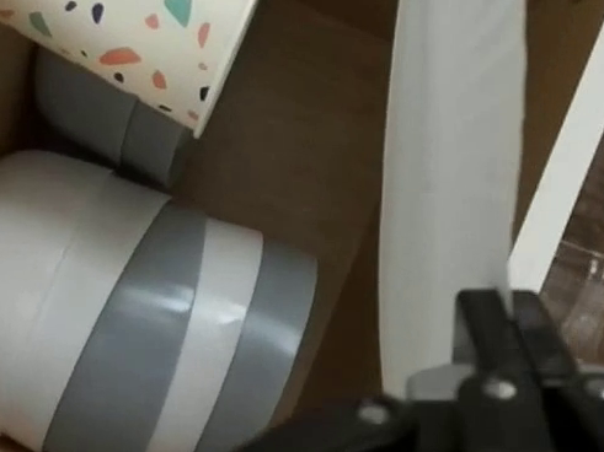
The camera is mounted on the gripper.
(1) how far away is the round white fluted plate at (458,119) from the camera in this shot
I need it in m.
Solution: 0.174
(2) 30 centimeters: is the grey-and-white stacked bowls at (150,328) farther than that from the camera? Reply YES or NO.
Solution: YES
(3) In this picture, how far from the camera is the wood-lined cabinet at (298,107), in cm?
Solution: 69.0
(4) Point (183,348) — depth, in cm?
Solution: 50.5
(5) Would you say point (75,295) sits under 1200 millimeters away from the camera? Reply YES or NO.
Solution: YES
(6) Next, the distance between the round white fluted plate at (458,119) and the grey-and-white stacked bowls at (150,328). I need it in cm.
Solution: 35.8
